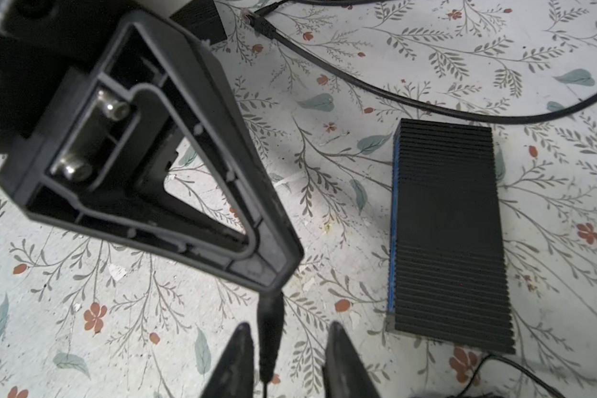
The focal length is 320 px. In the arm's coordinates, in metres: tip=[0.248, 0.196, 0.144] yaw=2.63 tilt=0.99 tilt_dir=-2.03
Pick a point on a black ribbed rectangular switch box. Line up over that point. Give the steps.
Black ribbed rectangular switch box: at (447, 271)
Where the gripper would land: (302, 346)
Offset right in the picture ≈ 0.092 m
Offset up in the picture ≈ 0.038 m
Picture right, in the arm's axes = (cos(yaw), sin(yaw)) = (cos(2.63), sin(2.63)) = (-0.872, 0.490)
Picture up, in the arm's axes = (-sin(yaw), cos(yaw)) = (-0.490, -0.872)
Move = offset right · picture right + offset up · picture up = 0.092 · (-0.872, 0.490) + 0.038 · (-0.490, -0.872) = (-0.099, 0.012) m
Target = tip + move = (0.248, 0.196) + (-0.099, 0.012) = (0.149, 0.208) m
Distance to move = √((-0.099)² + 0.012²) = 0.100 m
Lined up before the move (within 0.02 m)? 0.100 ≥ 0.02, so no
